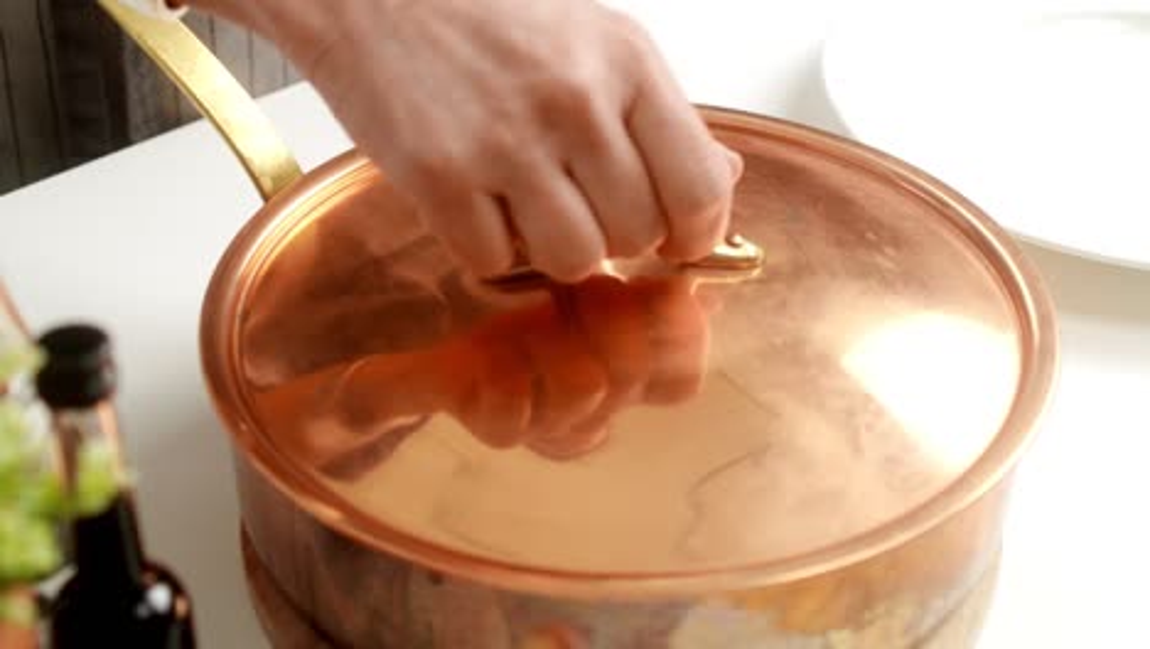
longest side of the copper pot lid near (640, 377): 245 millimeters
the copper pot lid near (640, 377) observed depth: 687 millimeters
